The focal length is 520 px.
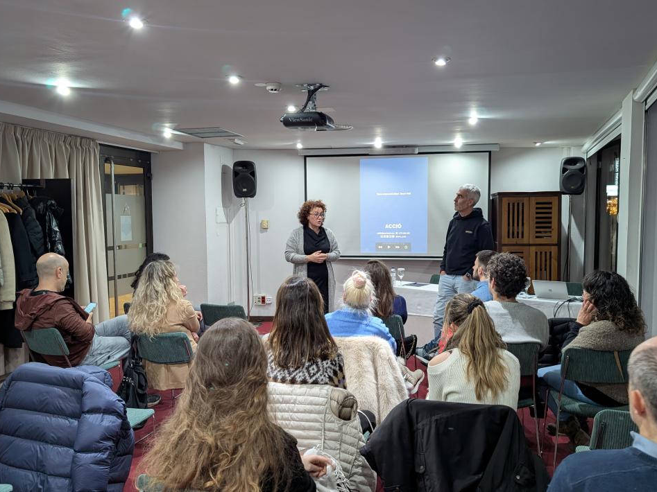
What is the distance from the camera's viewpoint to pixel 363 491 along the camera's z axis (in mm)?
1966

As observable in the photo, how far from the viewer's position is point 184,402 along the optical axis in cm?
135

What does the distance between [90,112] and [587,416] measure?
4668 mm

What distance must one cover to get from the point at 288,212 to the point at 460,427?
6361 mm

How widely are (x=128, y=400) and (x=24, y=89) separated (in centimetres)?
238

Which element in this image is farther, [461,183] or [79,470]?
[461,183]

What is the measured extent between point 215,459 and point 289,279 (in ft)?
4.02

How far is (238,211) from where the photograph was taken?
26.5 feet

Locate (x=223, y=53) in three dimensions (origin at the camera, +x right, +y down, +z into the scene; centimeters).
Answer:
(-61, -112, 304)

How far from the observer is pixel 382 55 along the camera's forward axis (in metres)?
3.08

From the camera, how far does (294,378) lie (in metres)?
1.95

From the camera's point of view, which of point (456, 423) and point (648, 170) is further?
point (648, 170)

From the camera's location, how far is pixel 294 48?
2.95m

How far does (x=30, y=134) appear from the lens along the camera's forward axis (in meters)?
5.23

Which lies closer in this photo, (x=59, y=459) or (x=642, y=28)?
(x=59, y=459)

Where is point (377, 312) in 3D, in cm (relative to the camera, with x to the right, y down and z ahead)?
(36, 48, 377)

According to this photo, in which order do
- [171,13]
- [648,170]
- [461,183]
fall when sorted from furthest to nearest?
[461,183] > [648,170] > [171,13]

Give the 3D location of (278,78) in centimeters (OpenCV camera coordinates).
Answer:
(-35, -116, 363)

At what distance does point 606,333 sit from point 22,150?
5.26m

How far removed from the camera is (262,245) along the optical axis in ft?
26.5

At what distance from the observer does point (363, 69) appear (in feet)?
11.1

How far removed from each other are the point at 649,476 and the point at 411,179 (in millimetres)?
6745

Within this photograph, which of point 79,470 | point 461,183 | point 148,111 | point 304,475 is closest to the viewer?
point 304,475
